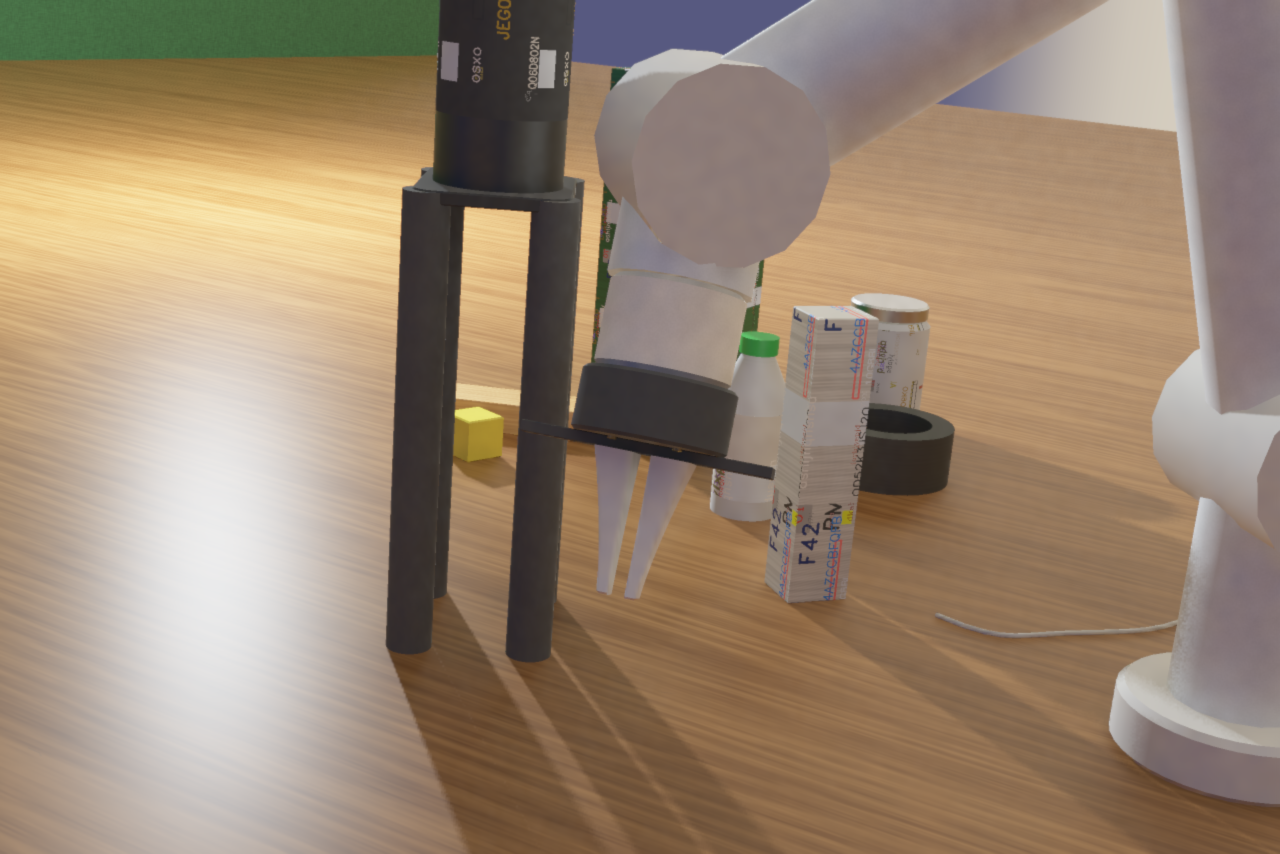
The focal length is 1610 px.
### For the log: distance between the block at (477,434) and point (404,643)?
As the crow flies, the block at (477,434) to point (404,643) is 38.9 centimeters.

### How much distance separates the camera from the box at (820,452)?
Seen from the camera, the box at (820,452) lies at a depth of 106.1 centimeters.

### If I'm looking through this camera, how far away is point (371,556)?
From the viewpoint of this photo, point (371,556) is 111.2 centimeters away.

